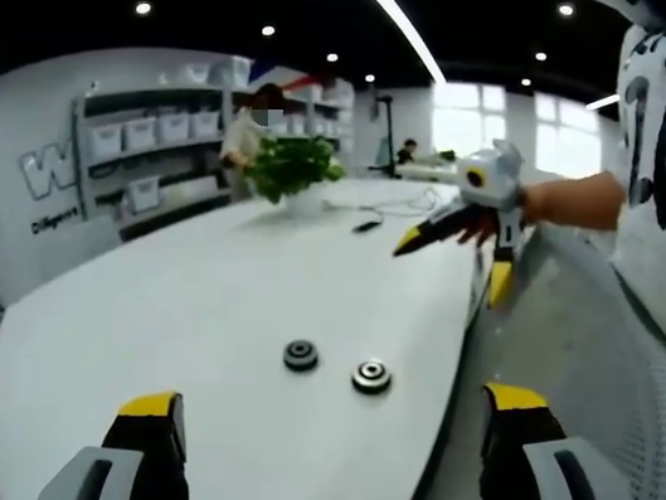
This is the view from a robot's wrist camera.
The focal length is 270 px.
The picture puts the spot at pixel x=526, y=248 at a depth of 0.29 m.
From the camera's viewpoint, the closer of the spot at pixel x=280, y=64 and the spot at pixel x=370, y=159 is the spot at pixel x=280, y=64.
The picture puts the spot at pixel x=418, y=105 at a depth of 4.58 m.
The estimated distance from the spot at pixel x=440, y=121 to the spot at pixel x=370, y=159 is 1.61 m.
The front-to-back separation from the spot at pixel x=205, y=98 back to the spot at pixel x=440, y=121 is 2.27 m.
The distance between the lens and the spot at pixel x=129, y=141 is 1.53 m.
